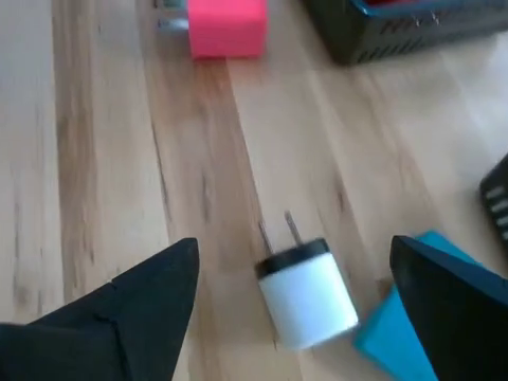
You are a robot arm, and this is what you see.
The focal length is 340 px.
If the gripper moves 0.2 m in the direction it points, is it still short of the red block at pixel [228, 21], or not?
no
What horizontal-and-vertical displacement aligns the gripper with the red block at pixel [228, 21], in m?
0.031 m left, 0.075 m up
